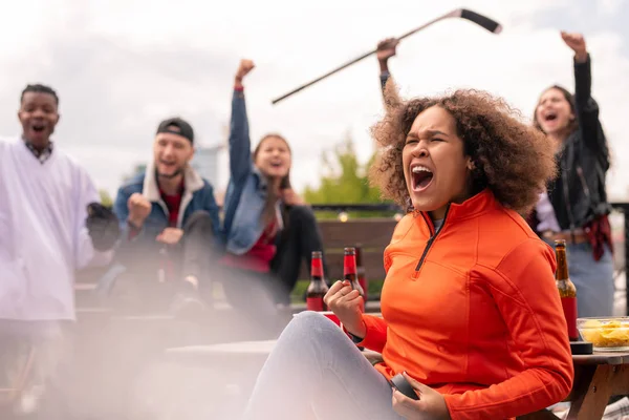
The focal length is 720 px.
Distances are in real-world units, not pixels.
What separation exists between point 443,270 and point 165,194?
279 cm

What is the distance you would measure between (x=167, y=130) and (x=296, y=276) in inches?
46.2

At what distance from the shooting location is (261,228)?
4.13 metres

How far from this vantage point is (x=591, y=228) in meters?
3.75

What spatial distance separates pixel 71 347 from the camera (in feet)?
13.2

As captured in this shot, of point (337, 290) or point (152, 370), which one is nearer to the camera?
point (337, 290)

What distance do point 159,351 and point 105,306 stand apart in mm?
403

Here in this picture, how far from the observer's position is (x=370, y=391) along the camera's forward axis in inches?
71.6

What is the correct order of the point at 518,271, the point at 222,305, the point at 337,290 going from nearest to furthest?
1. the point at 518,271
2. the point at 337,290
3. the point at 222,305

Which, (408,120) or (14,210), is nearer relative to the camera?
(408,120)

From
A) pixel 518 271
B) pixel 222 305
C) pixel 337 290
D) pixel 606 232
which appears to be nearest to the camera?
pixel 518 271

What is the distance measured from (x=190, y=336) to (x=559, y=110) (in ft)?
7.76

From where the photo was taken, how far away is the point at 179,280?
4.01 metres

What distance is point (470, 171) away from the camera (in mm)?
1874

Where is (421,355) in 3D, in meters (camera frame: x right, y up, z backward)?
(0.26, -0.35, -1.75)

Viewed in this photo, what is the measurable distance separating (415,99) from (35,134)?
278 centimetres

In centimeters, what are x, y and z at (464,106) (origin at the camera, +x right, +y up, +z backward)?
(39, 27, -185)

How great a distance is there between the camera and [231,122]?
13.6 ft

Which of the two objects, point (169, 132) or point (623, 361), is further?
point (169, 132)

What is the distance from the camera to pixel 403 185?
2137mm

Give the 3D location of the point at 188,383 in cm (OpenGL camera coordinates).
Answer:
(-75, -102, -424)

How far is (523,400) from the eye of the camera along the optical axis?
61.5 inches

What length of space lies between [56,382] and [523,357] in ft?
10.1
